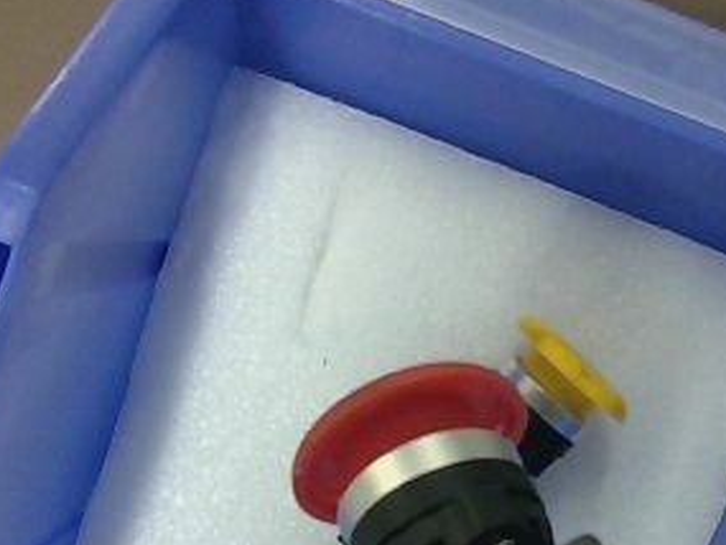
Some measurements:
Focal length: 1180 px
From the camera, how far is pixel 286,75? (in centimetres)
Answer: 33.1 cm.
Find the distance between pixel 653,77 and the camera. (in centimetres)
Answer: 28.9 cm.
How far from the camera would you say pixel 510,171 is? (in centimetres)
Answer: 32.9 cm.
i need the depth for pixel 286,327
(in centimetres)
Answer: 33.0 cm.
